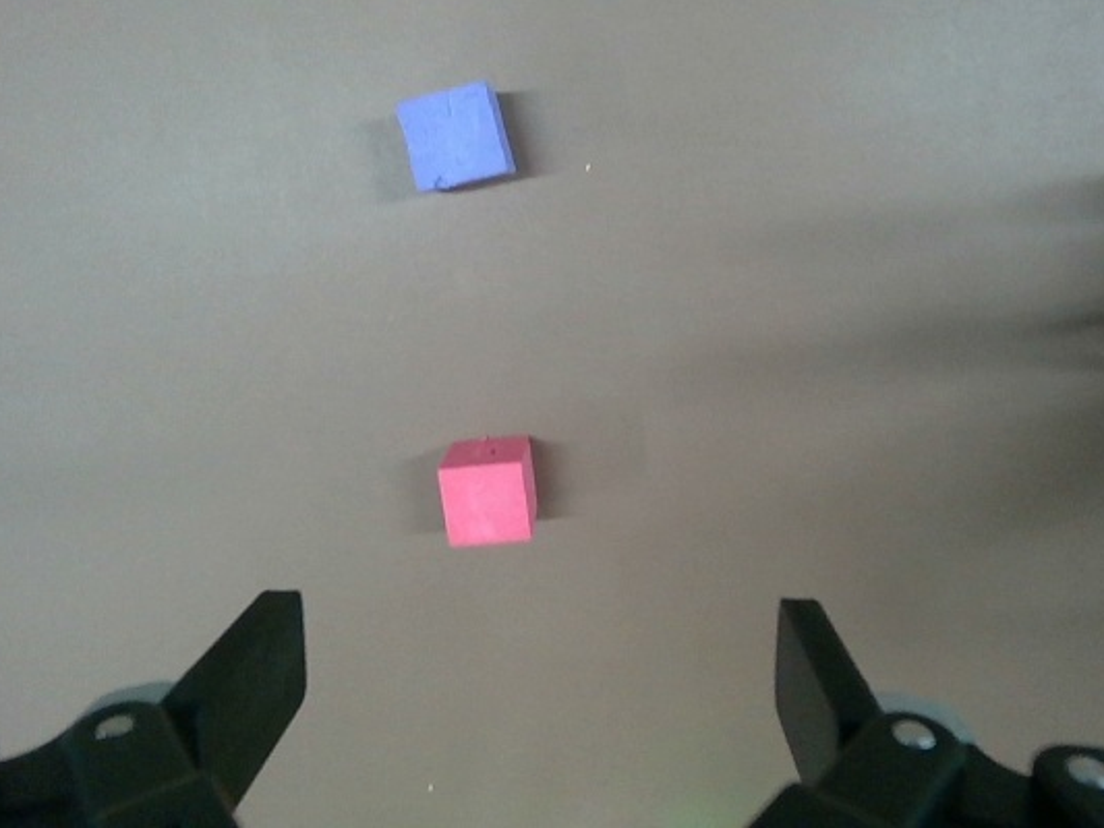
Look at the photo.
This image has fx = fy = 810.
<question>Does the pinkish-red cube at (483, 493) have a width below 10 cm? Reply YES or NO.</question>
<answer>YES</answer>
<question>I need to know whether the purple-blue cube at (452, 137) is narrow enough for fingers that open to 16 cm. Is it? Reply YES or NO.</question>
<answer>YES</answer>
<question>To place the pinkish-red cube at (483, 493) at the purple-blue cube at (452, 137), would a person move it down or up in the picture?</question>
<answer>Up</answer>
